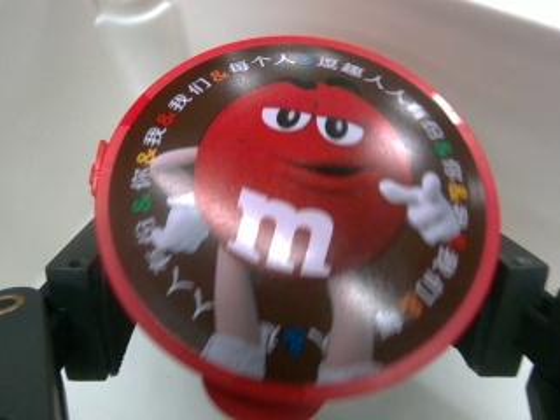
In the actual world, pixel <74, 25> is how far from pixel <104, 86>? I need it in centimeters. 2.1
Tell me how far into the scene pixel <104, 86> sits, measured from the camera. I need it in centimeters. 11.5
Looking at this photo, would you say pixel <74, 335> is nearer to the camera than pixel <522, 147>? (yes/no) yes
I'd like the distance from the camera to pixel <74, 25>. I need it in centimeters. 9.8
